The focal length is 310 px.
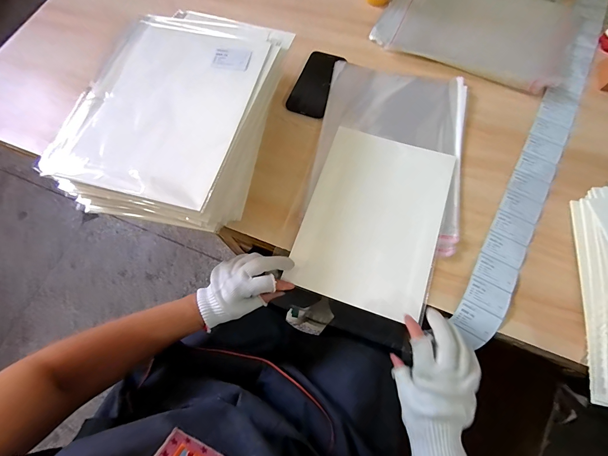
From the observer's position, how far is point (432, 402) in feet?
1.174

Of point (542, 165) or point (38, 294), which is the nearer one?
point (542, 165)

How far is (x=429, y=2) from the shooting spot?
2.200 ft

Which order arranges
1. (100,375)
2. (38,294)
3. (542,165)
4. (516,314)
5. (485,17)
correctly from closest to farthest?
(100,375)
(516,314)
(542,165)
(485,17)
(38,294)

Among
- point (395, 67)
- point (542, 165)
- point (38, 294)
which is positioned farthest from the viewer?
point (38, 294)

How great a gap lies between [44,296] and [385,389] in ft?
4.663

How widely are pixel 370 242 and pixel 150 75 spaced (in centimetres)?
41.6

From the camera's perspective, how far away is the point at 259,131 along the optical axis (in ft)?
1.667

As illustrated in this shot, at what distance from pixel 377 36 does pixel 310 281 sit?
51.1 cm

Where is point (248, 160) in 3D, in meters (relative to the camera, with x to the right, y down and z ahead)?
(-0.087, -0.107, 0.489)

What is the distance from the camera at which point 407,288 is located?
460mm

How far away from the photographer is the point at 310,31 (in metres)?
0.626

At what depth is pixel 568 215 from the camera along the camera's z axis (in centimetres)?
49.2

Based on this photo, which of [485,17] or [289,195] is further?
[485,17]

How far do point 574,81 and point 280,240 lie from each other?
62.7 cm

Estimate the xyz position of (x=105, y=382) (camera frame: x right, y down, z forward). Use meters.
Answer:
(-0.241, 0.187, 0.376)

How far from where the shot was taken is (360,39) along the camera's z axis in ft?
2.038

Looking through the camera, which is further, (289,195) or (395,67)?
(395,67)

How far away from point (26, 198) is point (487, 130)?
1.780 meters

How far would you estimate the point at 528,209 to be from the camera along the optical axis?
0.493 m

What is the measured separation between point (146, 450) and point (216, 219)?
27.0 centimetres

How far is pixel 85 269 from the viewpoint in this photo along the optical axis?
129.4 centimetres

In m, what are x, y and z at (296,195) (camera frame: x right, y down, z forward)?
(-0.012, -0.054, 0.514)
